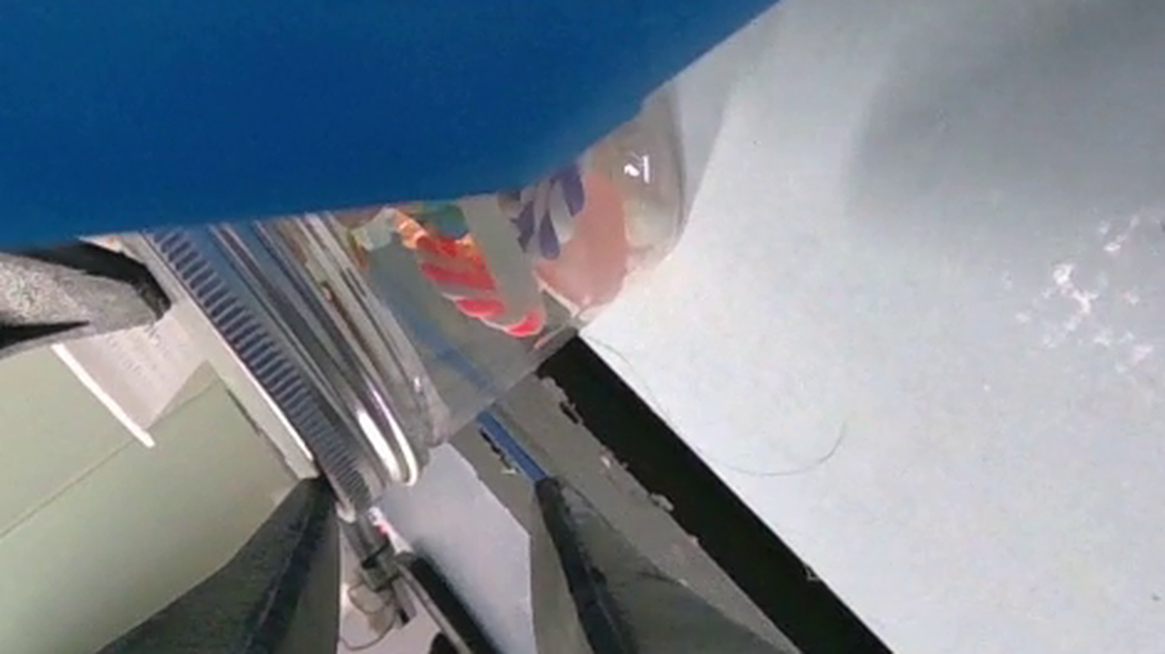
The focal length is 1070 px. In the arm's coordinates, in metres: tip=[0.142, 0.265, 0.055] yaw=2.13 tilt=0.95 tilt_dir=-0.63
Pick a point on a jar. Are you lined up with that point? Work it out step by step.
Jar: pixel (387, 310)
Going straight down, the gripper lands at: (716, 278)
Offset right in the image ≈ -0.018 m
Offset up in the image ≈ 0.020 m (measured in the arm's xy plane; from this camera angle, the point appears below the landing spot)
Image right, in the arm's axes = (cos(yaw), sin(yaw)) = (cos(2.13), sin(2.13)) = (-0.531, 0.848)
Image up, in the arm's axes = (-sin(yaw), cos(yaw)) = (-0.848, -0.531)
Move = offset right × image right + offset up × image up = -0.018 × (-0.531, 0.848) + 0.020 × (-0.848, -0.531) = (-0.007, -0.026) m
Goal = tip + move = (0.142, 0.265) + (-0.007, -0.026) = (0.135, 0.239) m
Distance to move = √((-0.007)² + (-0.026)²) = 0.027 m
Lined up (within 0.02 m)? 0.027 ≥ 0.02, so no
